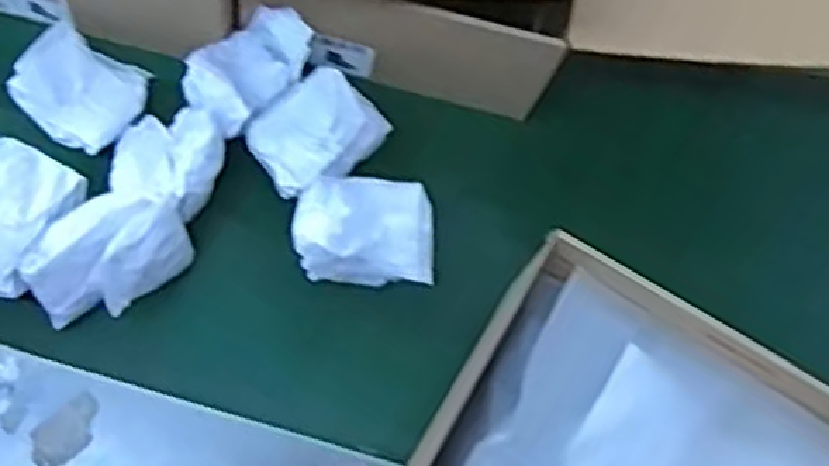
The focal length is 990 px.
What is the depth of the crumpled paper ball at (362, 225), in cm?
74.5
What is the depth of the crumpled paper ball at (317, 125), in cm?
75.9
